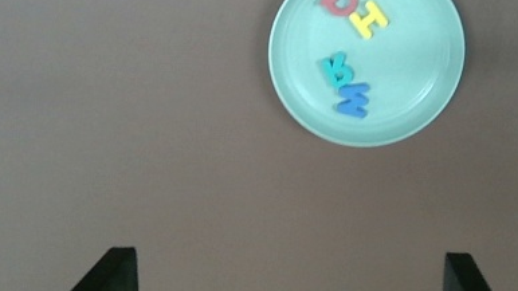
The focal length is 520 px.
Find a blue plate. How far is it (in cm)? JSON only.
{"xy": [367, 36], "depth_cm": 54.2}
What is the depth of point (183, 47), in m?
0.549
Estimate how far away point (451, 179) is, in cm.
60.3
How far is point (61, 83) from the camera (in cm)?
55.7
